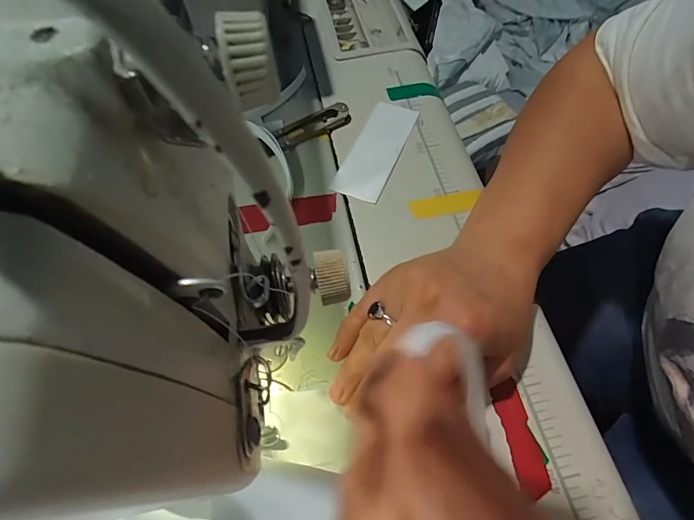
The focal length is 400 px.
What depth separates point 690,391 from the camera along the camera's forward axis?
0.252 m

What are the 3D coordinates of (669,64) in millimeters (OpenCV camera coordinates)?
(191, -116, 227)

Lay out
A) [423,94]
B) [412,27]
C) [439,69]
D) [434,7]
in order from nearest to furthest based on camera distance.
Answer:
[423,94] < [412,27] < [434,7] < [439,69]

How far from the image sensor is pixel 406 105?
1.164 feet

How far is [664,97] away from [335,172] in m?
0.225

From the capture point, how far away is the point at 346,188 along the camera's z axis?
1.031ft

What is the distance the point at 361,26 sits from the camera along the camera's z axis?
1.418 ft

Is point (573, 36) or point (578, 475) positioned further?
point (573, 36)

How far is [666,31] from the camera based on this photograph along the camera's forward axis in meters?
0.231

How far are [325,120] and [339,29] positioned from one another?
6.50 inches

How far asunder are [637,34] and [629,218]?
51.7cm

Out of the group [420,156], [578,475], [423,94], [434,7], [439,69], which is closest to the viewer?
[578,475]

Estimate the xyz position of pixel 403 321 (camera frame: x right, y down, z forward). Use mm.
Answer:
(30, 33, 210)

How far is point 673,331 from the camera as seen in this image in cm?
25.7

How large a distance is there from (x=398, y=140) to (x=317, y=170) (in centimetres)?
7.5

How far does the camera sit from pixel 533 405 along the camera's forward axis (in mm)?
233

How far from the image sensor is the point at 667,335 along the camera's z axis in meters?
0.267

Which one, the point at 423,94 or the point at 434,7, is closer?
the point at 423,94

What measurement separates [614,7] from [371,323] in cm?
171.4

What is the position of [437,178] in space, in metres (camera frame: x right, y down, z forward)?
(0.073, -0.065, 0.315)

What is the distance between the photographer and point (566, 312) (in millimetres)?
505

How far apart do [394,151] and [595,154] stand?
0.147 m
